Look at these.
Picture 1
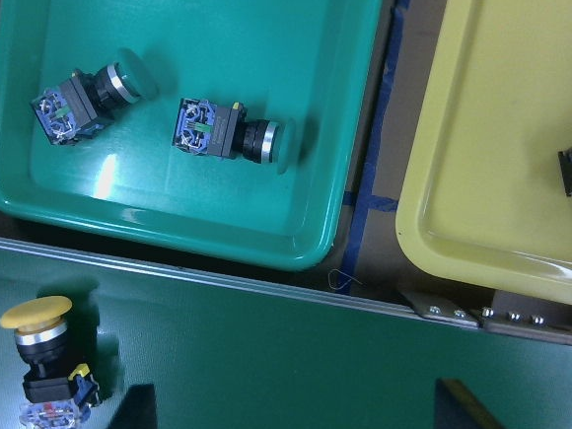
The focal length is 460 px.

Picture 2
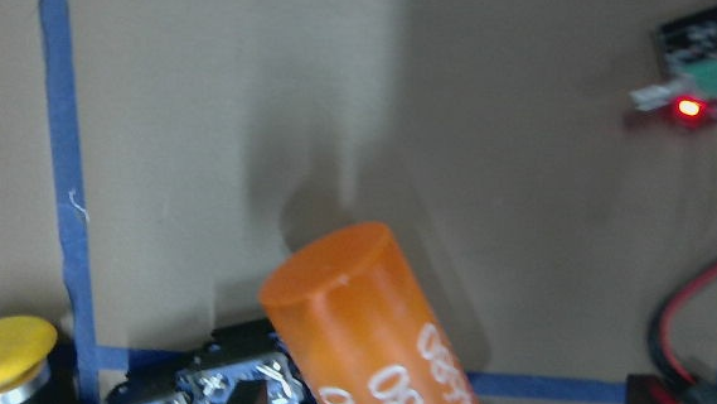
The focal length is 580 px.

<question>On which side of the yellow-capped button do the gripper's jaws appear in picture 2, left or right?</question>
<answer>Right.</answer>
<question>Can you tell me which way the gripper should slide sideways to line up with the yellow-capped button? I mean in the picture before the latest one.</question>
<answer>Left.</answer>
